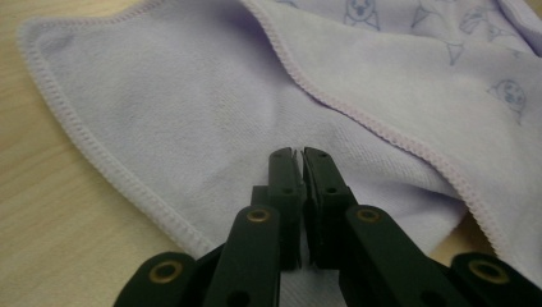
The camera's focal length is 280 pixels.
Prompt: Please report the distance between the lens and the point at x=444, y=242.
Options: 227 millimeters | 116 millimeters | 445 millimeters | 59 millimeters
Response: 116 millimeters

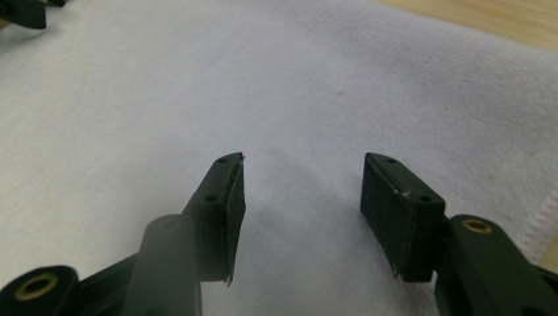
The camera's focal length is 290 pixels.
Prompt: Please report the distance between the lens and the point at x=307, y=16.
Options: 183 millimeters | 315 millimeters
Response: 183 millimeters

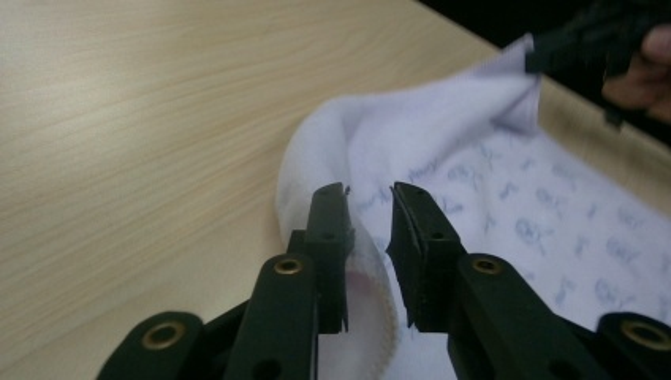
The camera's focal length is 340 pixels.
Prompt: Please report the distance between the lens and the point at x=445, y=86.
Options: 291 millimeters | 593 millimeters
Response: 291 millimeters

